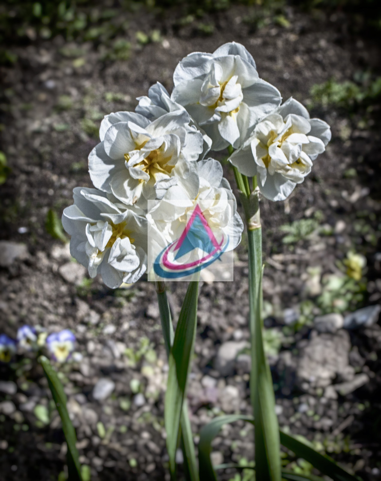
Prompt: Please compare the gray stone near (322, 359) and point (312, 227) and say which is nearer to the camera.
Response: the gray stone near (322, 359)

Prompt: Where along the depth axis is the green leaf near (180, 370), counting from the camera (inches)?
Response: 9.5 inches

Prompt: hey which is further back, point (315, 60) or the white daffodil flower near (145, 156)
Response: point (315, 60)

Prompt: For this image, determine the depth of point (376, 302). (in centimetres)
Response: 40.2 centimetres

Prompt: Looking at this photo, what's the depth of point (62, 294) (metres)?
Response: 0.425 metres

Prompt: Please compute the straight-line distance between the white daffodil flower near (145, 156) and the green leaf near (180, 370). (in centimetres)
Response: 9.3 centimetres

